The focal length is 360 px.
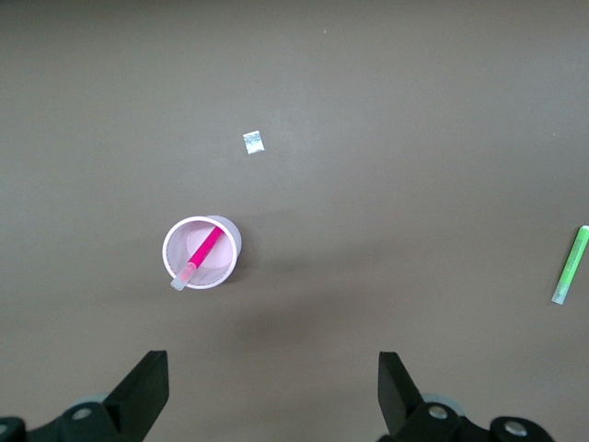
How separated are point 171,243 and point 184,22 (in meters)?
0.312

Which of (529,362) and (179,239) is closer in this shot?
(179,239)

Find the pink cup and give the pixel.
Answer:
(213, 263)

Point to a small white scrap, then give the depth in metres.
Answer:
[251, 142], 0.520 metres

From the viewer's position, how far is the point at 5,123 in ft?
1.621

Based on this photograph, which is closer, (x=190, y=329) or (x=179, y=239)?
(x=179, y=239)

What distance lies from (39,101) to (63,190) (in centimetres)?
12.5

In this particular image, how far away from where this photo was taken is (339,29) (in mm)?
512

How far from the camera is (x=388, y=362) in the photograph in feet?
0.453

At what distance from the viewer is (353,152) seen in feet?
1.743

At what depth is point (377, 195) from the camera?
540 millimetres

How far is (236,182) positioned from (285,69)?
0.584 feet

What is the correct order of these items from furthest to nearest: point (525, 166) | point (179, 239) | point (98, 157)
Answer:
1. point (525, 166)
2. point (98, 157)
3. point (179, 239)

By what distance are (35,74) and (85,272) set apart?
285 mm

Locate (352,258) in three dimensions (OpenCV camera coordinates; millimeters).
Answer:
(84, 51, 547)

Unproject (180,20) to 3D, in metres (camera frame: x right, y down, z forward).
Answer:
(-0.164, -0.287, 0.497)

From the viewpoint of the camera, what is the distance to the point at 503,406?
58.8 cm

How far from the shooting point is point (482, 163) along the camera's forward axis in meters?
0.547

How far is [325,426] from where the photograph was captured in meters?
0.569
